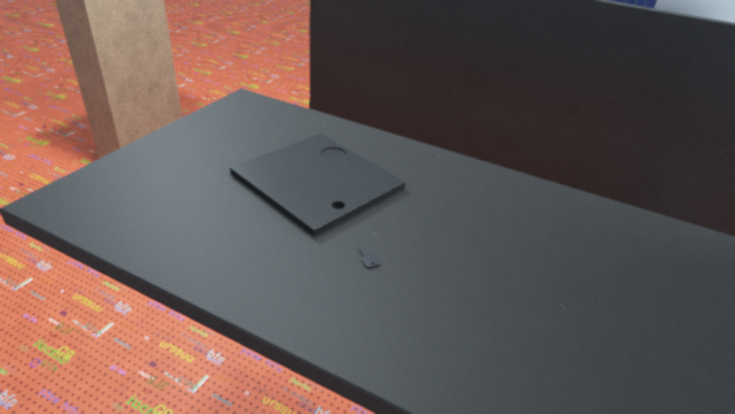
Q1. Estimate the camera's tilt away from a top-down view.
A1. 54°.

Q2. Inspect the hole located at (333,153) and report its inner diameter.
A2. 1.7 inches.

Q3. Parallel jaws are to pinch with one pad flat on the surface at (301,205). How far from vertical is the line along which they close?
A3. 0°.

